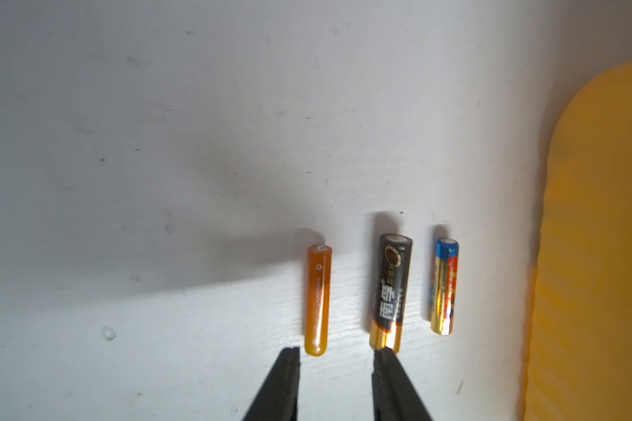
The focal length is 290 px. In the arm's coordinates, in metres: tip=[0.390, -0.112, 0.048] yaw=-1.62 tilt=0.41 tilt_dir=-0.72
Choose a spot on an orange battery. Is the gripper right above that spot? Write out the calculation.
Orange battery: pixel (317, 300)
Going straight down, the gripper lands at: (323, 315)
Gap right in the picture ≈ -0.003 m
Gap up in the picture ≈ 0.007 m
Picture right, in the arm's axes = (cos(yaw), sin(yaw)) = (cos(-1.62), sin(-1.62)) = (-0.049, -0.999)
Picture up, in the arm's axes = (-sin(yaw), cos(yaw)) = (0.999, -0.049)
Move = gap right × picture right + gap up × picture up = -0.003 × (-0.049, -0.999) + 0.007 × (0.999, -0.049) = (0.007, 0.003) m
Target = tip + move = (0.390, -0.112) + (0.007, 0.003) = (0.397, -0.109) m
Distance to move = √(0.007² + 0.003²) = 0.008 m
Lined up (within 0.02 m)? 0.008 < 0.02, so yes
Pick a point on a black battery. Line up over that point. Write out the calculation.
Black battery: pixel (392, 291)
Going straight down, the gripper lands at: (323, 315)
Gap right in the picture ≈ 0.028 m
Gap up in the picture ≈ 0.009 m
Picture right, in the arm's axes = (cos(yaw), sin(yaw)) = (cos(-1.62), sin(-1.62)) = (-0.049, -0.999)
Picture up, in the arm's axes = (-sin(yaw), cos(yaw)) = (0.999, -0.049)
Move = gap right × picture right + gap up × picture up = 0.028 × (-0.049, -0.999) + 0.009 × (0.999, -0.049) = (0.008, -0.028) m
Target = tip + move = (0.390, -0.112) + (0.008, -0.028) = (0.398, -0.140) m
Distance to move = √(0.008² + (-0.028)²) = 0.029 m
Already lined up (within 0.02 m)? 0.029 ≥ 0.02, so no
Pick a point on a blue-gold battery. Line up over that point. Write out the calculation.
Blue-gold battery: pixel (445, 286)
Going straight down, the gripper lands at: (323, 315)
Gap right in the picture ≈ 0.057 m
Gap up in the picture ≈ 0.006 m
Picture right, in the arm's axes = (cos(yaw), sin(yaw)) = (cos(-1.62), sin(-1.62)) = (-0.049, -0.999)
Picture up, in the arm's axes = (-sin(yaw), cos(yaw)) = (0.999, -0.049)
Move = gap right × picture right + gap up × picture up = 0.057 × (-0.049, -0.999) + 0.006 × (0.999, -0.049) = (0.003, -0.057) m
Target = tip + move = (0.390, -0.112) + (0.003, -0.057) = (0.393, -0.169) m
Distance to move = √(0.003² + (-0.057)²) = 0.057 m
Already lined up (within 0.02 m)? 0.057 ≥ 0.02, so no
